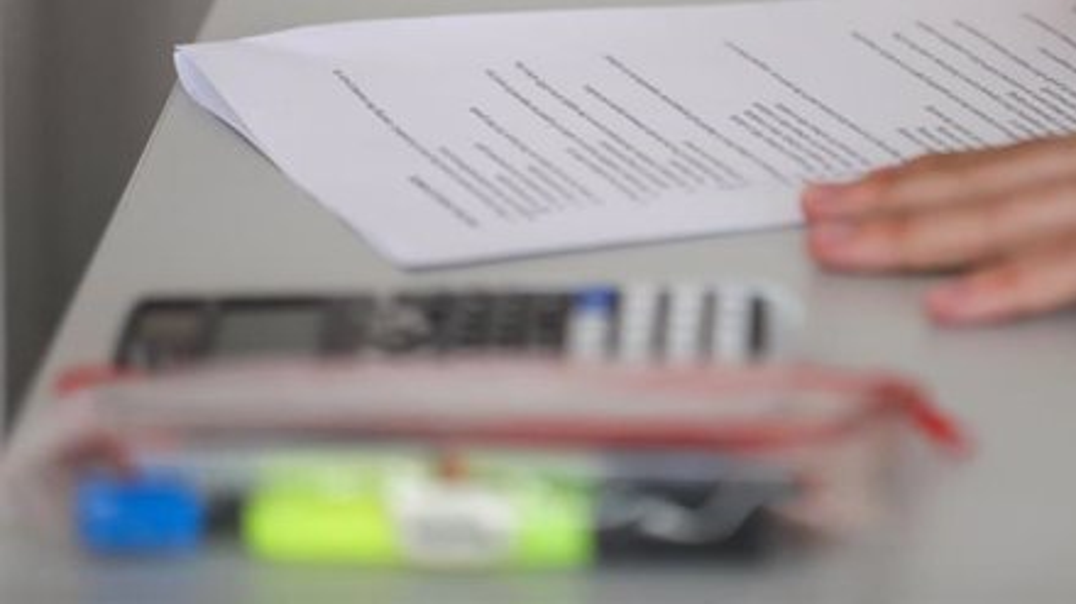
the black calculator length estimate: 153 mm
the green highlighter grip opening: 21 mm
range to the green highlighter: 885 mm
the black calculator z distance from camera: 952 mm
